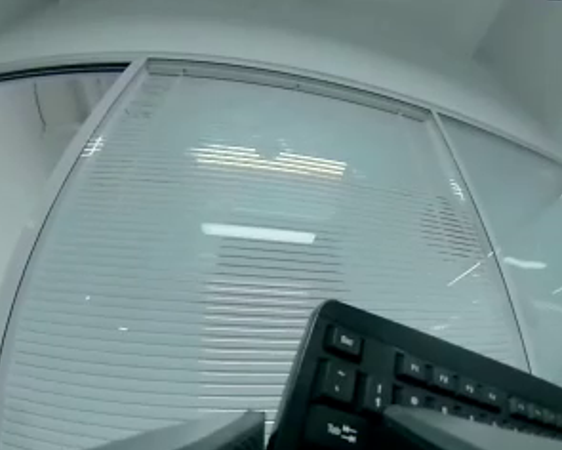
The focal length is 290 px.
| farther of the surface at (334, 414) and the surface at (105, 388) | the surface at (105, 388) |
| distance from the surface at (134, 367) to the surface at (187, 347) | 9.8 cm |
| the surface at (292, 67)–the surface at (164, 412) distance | 116.4 cm |
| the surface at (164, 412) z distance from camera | 39.5 cm |
